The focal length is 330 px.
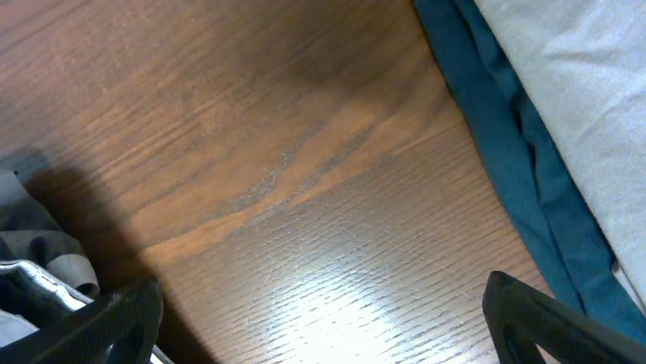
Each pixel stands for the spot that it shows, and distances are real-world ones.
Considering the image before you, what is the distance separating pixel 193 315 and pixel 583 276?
255mm

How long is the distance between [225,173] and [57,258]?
0.376 feet

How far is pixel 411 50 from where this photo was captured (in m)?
0.203

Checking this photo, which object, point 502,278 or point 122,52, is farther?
point 122,52

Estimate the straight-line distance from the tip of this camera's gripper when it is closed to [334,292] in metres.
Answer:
0.131

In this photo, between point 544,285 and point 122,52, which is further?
point 122,52

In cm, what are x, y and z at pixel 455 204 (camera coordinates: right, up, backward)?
(8.5, -1.5, -20.5)

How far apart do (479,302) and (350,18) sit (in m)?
0.198

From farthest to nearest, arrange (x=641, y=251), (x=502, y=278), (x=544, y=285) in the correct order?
1. (x=544, y=285)
2. (x=641, y=251)
3. (x=502, y=278)

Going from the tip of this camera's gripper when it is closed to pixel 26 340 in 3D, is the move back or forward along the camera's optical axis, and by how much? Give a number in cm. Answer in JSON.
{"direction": "back", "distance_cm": 3.0}

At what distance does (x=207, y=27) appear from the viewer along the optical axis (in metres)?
0.220

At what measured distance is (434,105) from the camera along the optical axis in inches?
8.01

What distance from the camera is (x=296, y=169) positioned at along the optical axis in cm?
21.8

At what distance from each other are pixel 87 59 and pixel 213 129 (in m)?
0.108

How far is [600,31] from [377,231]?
6.20 inches

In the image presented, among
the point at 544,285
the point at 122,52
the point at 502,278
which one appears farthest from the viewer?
the point at 122,52

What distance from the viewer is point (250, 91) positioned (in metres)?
0.219

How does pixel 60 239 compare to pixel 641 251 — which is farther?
pixel 60 239

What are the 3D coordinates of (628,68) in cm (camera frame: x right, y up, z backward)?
(15.3, 5.6, -16.1)

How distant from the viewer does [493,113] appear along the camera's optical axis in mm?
196

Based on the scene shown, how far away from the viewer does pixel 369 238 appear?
21.4cm

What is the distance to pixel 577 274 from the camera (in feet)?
0.631

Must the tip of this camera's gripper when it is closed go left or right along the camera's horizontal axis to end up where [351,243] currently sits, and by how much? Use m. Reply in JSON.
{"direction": "right", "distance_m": 0.021}

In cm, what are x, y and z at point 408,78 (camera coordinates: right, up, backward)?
(5.5, 6.4, -20.5)

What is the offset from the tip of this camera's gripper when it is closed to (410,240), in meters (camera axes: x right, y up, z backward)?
(0.058, -0.003, -0.116)

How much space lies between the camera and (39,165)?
24.4cm

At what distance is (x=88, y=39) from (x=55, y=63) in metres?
0.032
